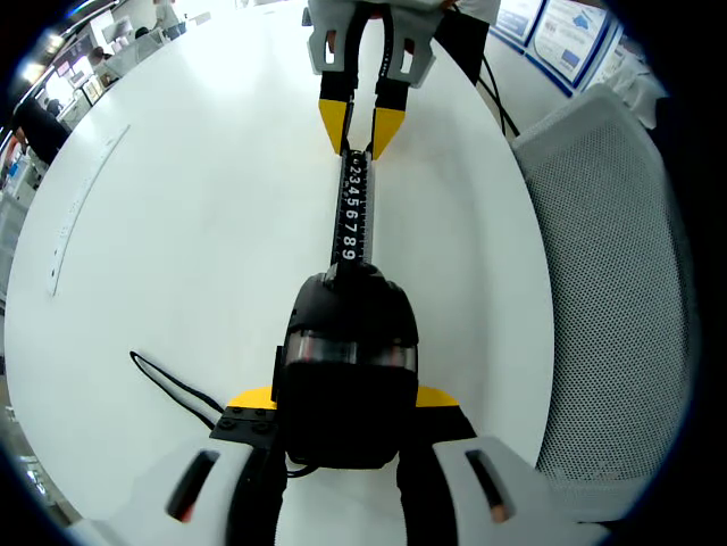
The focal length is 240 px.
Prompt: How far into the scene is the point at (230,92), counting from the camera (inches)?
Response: Around 8.5in

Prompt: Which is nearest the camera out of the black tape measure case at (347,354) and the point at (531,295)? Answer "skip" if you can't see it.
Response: The black tape measure case at (347,354)

